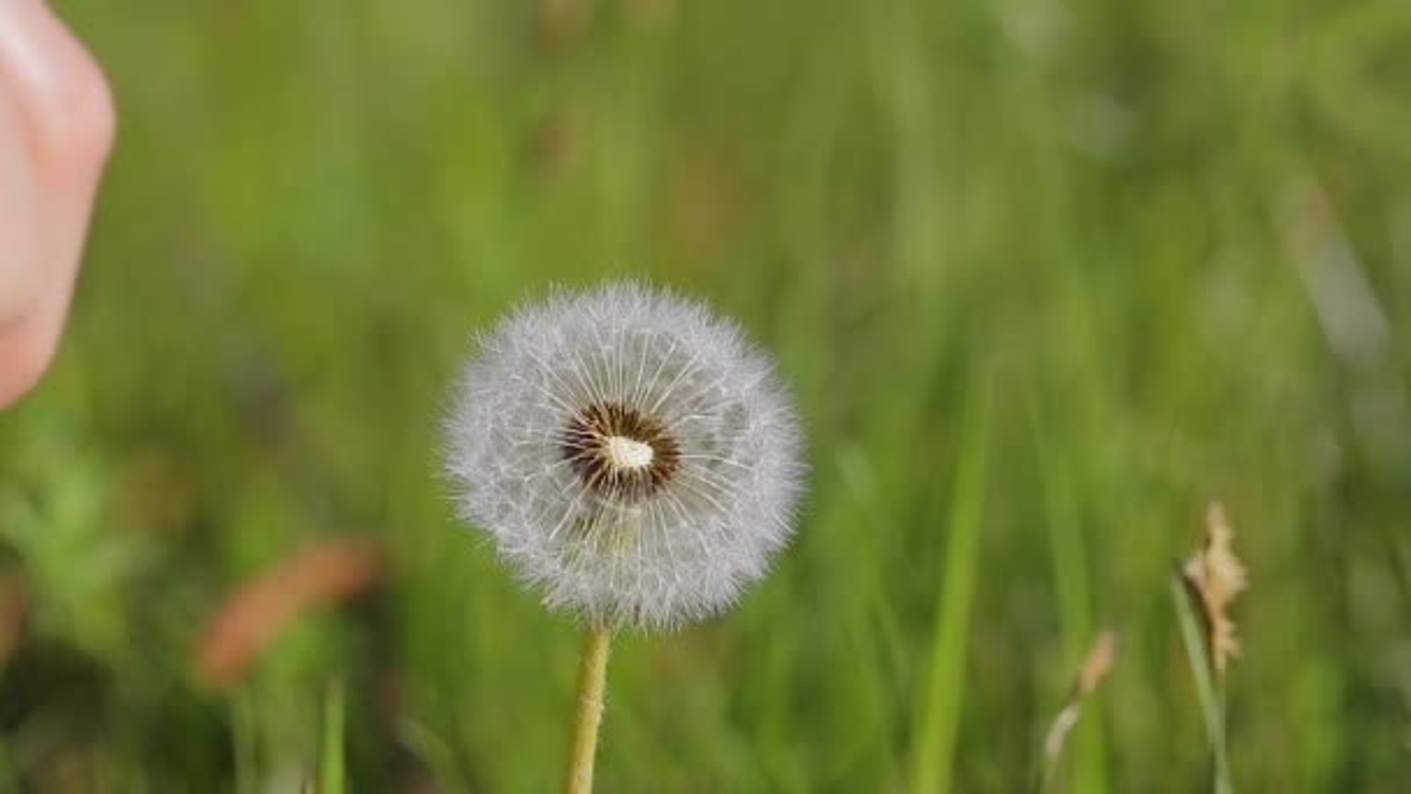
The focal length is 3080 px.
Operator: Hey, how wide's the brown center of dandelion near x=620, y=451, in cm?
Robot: It's about 1.5 cm across.
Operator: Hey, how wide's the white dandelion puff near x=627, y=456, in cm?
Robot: It's about 4.5 cm across.
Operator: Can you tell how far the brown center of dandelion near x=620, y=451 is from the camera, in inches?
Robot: I'd estimate 14.9 in.
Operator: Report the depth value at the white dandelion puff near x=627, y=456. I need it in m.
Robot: Roughly 0.379 m.
